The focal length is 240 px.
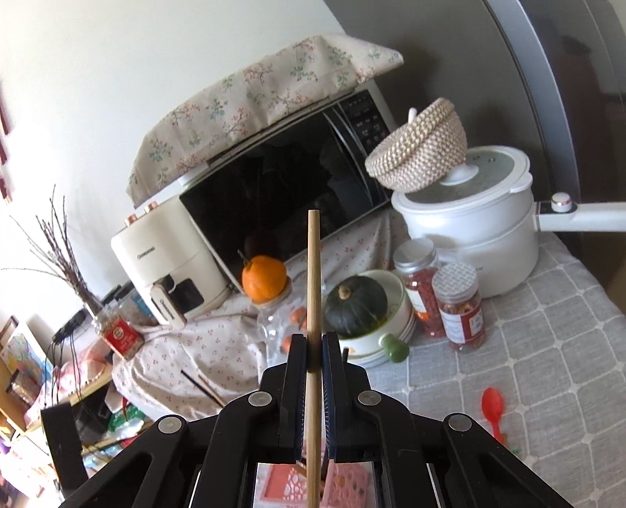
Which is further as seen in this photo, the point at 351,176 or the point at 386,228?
the point at 386,228

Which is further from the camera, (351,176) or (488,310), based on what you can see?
(351,176)

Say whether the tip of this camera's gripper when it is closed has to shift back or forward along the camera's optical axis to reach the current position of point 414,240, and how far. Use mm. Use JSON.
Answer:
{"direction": "forward", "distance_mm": 247}

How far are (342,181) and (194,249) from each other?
381mm

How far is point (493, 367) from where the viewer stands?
30.1 cm

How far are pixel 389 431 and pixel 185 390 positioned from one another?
735 mm

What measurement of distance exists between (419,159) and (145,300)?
0.689 m

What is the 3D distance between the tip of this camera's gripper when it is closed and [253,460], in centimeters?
7.4

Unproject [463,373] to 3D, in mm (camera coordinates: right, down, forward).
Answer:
(200, 149, 321)

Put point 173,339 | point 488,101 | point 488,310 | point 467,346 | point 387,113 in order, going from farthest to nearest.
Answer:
point 387,113 > point 173,339 > point 488,101 > point 488,310 > point 467,346

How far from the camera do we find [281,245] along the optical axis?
0.604 metres

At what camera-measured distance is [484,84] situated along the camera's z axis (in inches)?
16.25

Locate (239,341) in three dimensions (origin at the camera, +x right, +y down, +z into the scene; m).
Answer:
(-0.175, 0.187, 0.636)

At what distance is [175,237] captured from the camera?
60.7 centimetres

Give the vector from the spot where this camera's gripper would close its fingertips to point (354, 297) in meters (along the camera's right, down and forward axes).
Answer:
(0.059, 0.016, 0.284)

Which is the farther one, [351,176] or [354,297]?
[351,176]

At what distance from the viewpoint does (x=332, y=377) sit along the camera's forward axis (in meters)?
0.085

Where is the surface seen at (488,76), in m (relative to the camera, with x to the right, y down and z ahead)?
(0.343, -0.366, 0.390)

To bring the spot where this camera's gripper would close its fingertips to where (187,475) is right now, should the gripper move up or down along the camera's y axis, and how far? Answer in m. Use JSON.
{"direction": "down", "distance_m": 0.020}

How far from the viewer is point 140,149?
17.10 inches

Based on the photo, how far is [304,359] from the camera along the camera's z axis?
0.322 ft

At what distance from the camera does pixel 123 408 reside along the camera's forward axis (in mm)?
666

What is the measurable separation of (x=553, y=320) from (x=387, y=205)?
0.467m

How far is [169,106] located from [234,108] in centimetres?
42.5

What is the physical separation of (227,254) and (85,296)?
1.936 feet

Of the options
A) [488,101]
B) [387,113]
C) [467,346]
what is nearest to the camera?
[467,346]

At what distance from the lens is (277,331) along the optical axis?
1.731 ft
